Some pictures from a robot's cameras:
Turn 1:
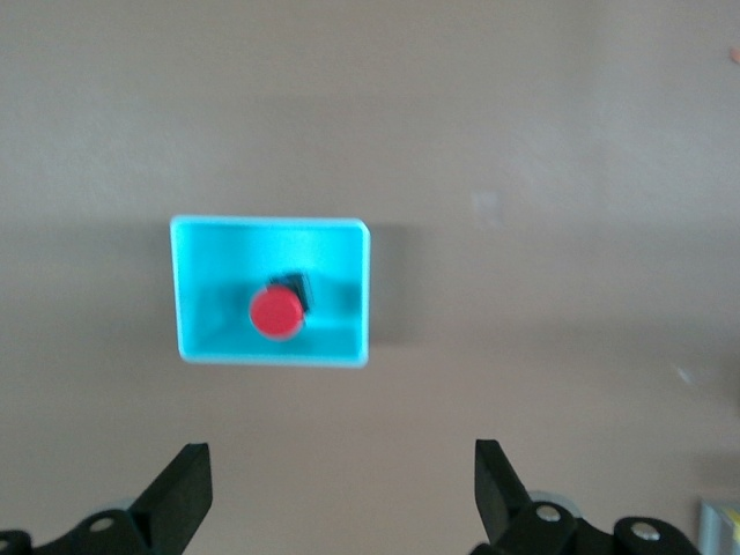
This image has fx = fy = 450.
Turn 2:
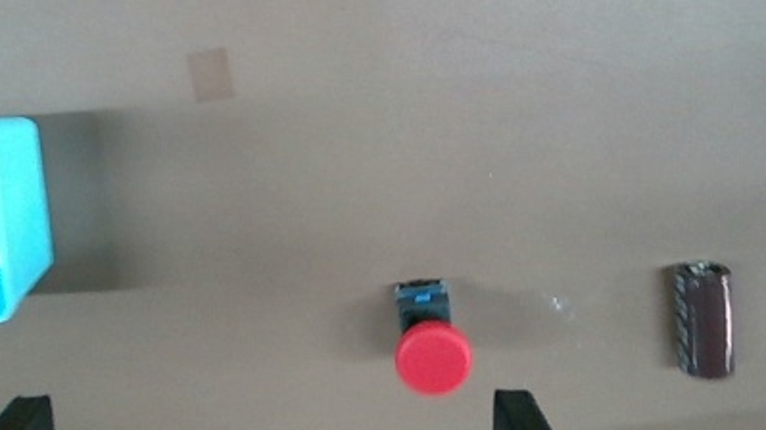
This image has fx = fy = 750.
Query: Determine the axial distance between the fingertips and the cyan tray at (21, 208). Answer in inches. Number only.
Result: 9.8
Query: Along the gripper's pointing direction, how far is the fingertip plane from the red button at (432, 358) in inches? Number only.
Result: 8.1
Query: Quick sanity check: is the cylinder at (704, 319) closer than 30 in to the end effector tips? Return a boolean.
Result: True
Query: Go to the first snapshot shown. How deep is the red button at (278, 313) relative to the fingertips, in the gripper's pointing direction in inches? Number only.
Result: 6.7
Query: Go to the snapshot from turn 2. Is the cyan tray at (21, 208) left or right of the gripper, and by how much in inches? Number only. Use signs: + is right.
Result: -6.2
